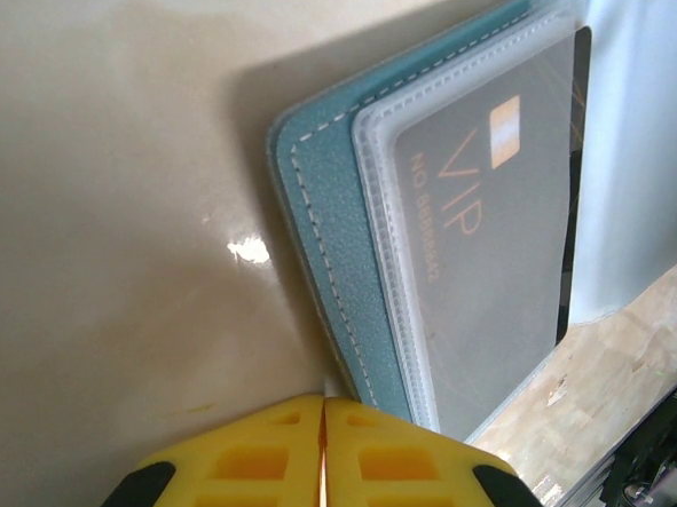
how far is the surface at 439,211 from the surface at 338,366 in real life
1.5 inches

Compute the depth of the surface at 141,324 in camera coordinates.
2.5 inches

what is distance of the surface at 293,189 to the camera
2.5 inches

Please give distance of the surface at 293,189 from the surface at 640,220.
4.7 inches

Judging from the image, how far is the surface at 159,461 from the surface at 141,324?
0.8 inches

